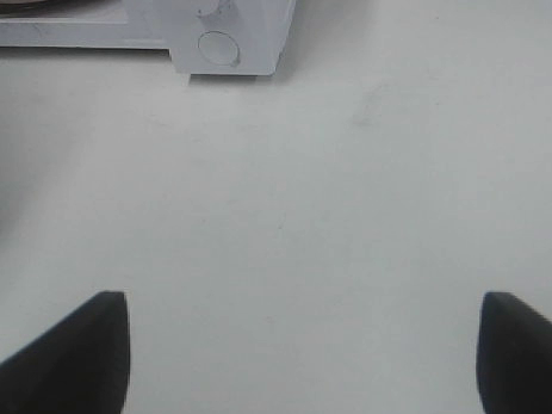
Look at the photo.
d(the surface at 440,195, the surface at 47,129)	13.6 in.
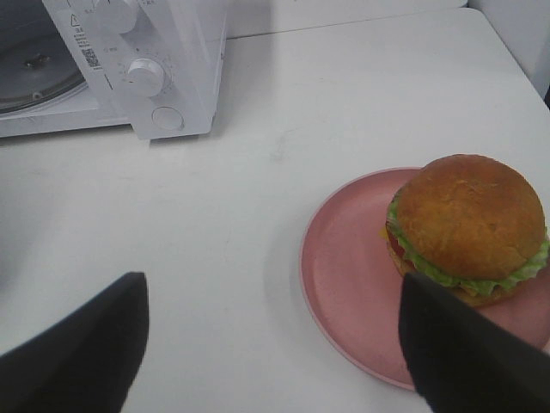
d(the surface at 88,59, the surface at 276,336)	13.3 in.
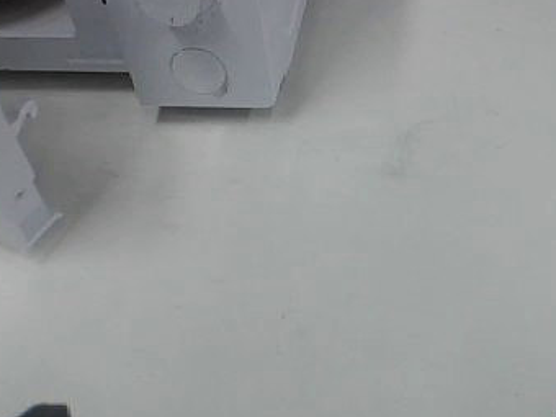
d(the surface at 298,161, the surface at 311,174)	0.6 in.
